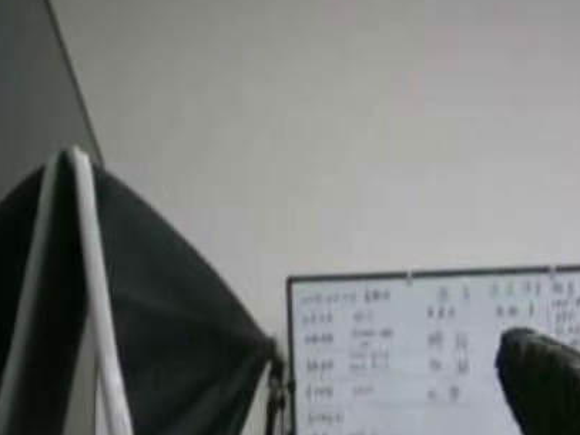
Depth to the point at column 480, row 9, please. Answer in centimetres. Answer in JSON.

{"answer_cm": 303.1}

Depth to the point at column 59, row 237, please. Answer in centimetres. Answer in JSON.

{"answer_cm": 114.3}

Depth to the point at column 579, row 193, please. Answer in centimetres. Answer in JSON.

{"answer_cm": 288.9}

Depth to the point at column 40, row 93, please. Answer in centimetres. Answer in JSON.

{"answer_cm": 104.1}

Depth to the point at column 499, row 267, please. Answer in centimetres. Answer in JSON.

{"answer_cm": 267.0}

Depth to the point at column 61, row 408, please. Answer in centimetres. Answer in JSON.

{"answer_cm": 117.3}

